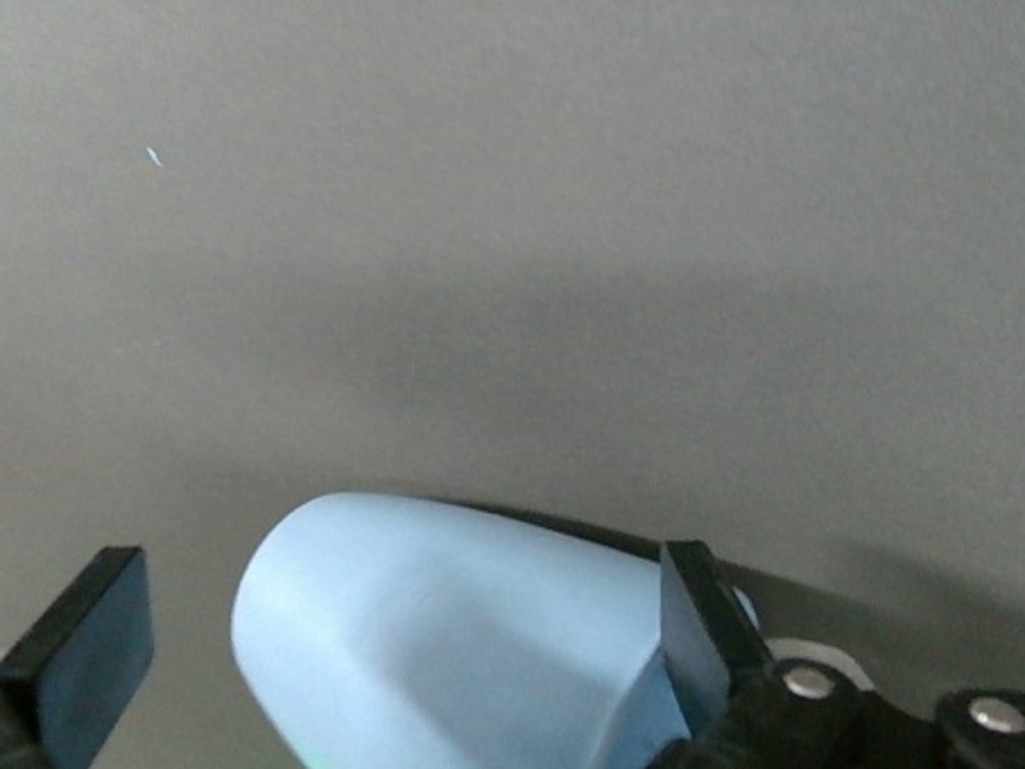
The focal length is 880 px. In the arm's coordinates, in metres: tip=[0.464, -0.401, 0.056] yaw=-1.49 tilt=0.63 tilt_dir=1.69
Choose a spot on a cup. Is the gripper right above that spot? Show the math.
Cup: at (458, 645)
Where the gripper would land: (492, 549)
Error right in the picture ≈ 0.006 m (as if seen from straight overhead; perspective puts the point's pixel left of the landing spot)
Error up in the picture ≈ -0.010 m
Picture right, in the arm's axes = (cos(yaw), sin(yaw)) = (cos(-1.49), sin(-1.49)) = (0.081, -0.997)
Picture up, in the arm's axes = (-sin(yaw), cos(yaw)) = (0.997, 0.081)
Move = error right × picture right + error up × picture up = 0.006 × (0.081, -0.997) + (-0.010) × (0.997, 0.081) = (-0.009, -0.007) m
New position = tip + move = (0.464, -0.401) + (-0.009, -0.007) = (0.455, -0.408) m
Distance to move = √((-0.009)² + (-0.007)²) = 0.011 m
Lined up (within 0.02 m)? 0.011 < 0.02, so yes
